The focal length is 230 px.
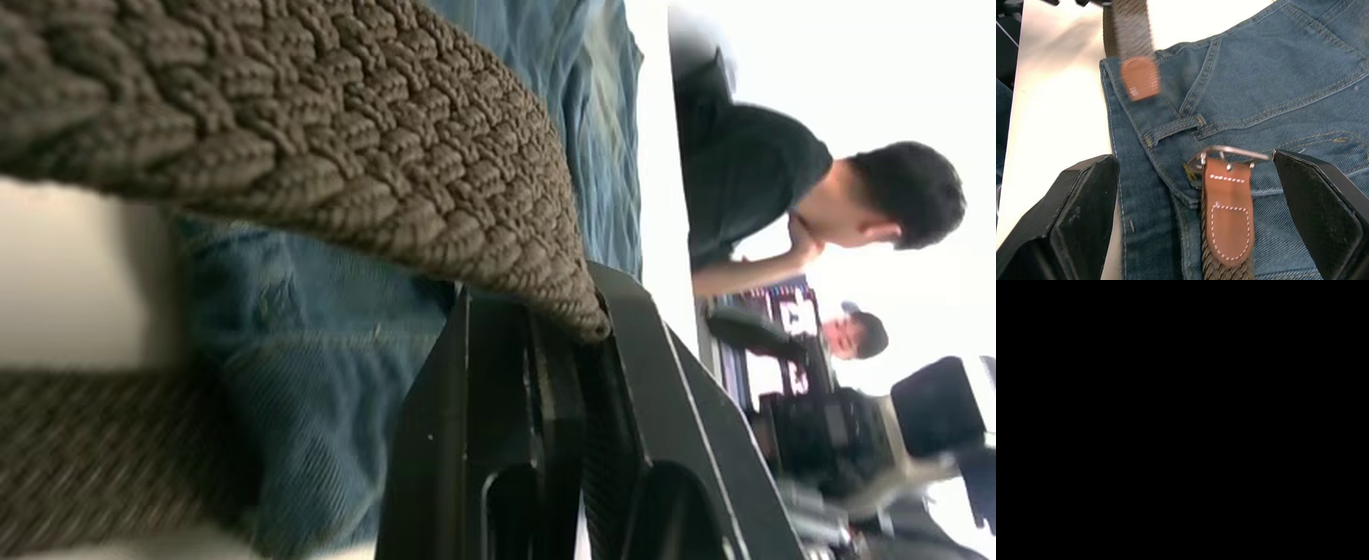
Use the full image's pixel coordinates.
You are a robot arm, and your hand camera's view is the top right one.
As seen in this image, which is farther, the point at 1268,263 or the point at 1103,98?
the point at 1103,98

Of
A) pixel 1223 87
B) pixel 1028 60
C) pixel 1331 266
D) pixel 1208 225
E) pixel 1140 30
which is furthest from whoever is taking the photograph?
pixel 1028 60

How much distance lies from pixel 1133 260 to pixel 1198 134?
0.10 metres

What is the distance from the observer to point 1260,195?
0.15 metres

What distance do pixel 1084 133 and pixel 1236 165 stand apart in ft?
0.52

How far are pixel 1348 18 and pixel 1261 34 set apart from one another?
98mm

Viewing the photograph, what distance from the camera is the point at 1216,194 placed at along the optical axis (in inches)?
4.86

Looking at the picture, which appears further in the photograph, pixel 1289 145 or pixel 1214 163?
pixel 1289 145

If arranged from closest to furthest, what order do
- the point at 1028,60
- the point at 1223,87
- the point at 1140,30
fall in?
the point at 1140,30, the point at 1223,87, the point at 1028,60

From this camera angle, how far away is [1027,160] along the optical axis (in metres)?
0.21

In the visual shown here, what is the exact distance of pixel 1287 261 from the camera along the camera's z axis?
0.13 meters

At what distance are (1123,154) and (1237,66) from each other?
0.16m

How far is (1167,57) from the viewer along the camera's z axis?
263mm

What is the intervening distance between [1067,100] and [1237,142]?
7.56 inches

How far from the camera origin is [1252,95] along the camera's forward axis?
8.84 inches

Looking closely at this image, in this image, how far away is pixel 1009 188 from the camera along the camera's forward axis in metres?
0.19

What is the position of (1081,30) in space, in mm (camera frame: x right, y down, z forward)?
(-152, -161, 339)

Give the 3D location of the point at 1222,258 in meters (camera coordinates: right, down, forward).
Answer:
(0.020, 0.058, 0.110)

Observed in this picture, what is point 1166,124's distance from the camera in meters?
0.19

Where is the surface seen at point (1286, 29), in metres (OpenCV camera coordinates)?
(0.129, -0.135, 0.281)

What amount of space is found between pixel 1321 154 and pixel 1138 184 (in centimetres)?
14.2

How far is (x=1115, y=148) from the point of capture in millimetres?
196

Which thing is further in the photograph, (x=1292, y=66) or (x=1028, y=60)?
(x=1028, y=60)
